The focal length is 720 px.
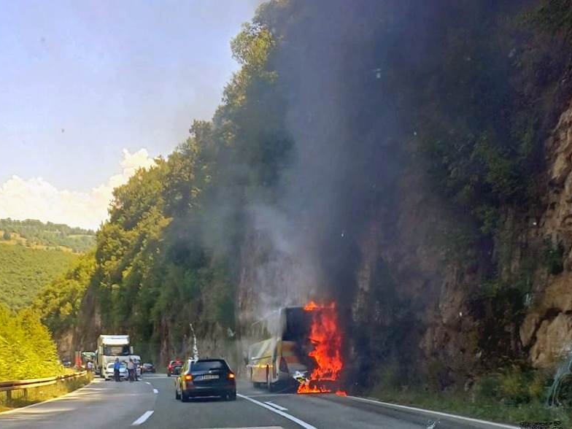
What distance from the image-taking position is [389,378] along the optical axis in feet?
74.8

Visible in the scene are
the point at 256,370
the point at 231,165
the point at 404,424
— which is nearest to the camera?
the point at 404,424

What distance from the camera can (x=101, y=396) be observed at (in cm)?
2714

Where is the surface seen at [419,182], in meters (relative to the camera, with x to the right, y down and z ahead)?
(4.77, -1.14, 25.91)

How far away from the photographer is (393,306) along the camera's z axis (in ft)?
81.5

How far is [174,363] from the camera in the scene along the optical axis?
191 ft

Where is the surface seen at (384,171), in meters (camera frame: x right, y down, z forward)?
(4.00, -1.77, 29.40)

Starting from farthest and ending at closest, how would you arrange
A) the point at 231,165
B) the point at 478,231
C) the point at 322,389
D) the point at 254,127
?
1. the point at 231,165
2. the point at 254,127
3. the point at 322,389
4. the point at 478,231

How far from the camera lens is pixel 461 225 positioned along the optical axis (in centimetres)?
2146

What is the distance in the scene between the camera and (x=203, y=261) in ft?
238

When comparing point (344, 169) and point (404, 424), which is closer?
point (404, 424)

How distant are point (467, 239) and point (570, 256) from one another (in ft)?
14.6

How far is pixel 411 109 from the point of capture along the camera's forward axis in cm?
2708

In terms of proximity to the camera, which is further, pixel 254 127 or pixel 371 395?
pixel 254 127

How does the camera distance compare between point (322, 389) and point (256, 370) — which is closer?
point (322, 389)

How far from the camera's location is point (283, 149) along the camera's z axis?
4404 centimetres

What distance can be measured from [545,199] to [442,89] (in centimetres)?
737

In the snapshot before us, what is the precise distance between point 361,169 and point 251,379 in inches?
437

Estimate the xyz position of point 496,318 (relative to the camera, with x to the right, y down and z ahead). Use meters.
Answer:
(5.49, 2.71, 18.88)

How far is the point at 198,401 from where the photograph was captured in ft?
73.7

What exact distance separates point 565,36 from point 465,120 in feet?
14.5

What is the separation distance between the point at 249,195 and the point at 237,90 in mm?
13492

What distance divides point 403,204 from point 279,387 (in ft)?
27.2
